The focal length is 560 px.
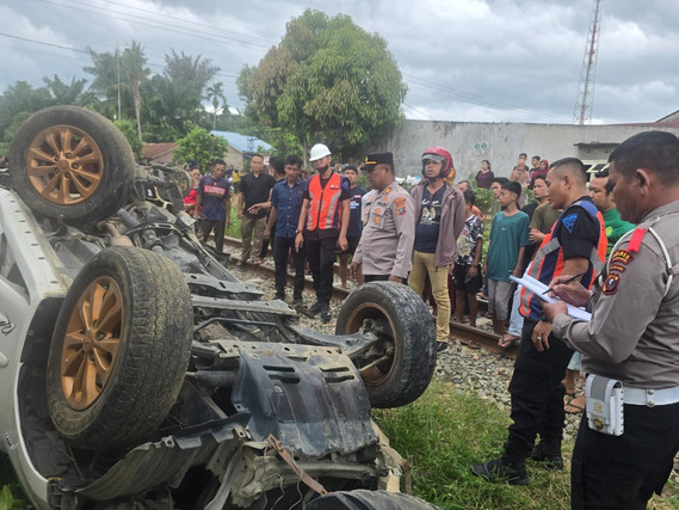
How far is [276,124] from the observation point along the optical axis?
27852 mm

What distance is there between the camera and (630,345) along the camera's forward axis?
204 cm

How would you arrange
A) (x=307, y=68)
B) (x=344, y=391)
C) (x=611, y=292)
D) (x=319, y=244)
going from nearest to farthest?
(x=611, y=292), (x=344, y=391), (x=319, y=244), (x=307, y=68)

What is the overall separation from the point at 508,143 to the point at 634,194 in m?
20.1

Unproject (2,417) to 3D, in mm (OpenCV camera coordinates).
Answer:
(-1655, 798, 2757)

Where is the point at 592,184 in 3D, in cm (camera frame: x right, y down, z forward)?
(182, -51, 408)

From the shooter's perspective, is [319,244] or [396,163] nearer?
[319,244]

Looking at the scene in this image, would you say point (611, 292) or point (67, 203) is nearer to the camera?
point (611, 292)

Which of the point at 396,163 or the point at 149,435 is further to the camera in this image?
the point at 396,163

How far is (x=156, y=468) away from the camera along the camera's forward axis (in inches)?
86.1

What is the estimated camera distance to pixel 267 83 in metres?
26.7

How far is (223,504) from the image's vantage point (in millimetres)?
2100

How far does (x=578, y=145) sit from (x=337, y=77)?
1095 centimetres

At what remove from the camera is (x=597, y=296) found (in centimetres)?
238

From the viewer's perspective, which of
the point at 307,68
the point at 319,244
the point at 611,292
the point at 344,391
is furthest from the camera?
the point at 307,68

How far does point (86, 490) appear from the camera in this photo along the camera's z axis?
93.9 inches

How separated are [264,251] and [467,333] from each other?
4708 millimetres

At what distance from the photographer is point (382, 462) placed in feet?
8.16

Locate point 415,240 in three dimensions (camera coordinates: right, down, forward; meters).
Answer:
(0.81, -0.15, 5.99)

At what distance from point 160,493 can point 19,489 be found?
1.01 m

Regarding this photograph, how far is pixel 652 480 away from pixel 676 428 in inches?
10.4

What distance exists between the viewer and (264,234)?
952 cm

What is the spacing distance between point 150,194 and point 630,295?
3470 mm
